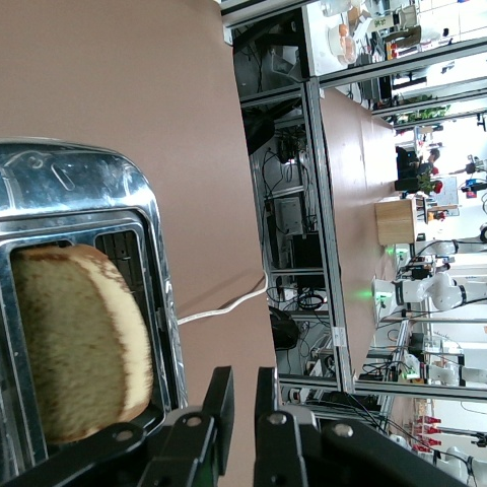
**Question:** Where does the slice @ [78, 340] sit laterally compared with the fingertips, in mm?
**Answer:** 89 to the left

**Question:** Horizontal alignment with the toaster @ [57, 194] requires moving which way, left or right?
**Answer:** left

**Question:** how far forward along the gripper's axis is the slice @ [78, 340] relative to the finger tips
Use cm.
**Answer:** 4.0

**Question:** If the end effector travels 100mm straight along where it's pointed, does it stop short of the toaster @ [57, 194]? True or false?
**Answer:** false

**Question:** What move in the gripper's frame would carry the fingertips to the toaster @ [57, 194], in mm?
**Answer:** 106 to the left, then 81 up, then 60 forward

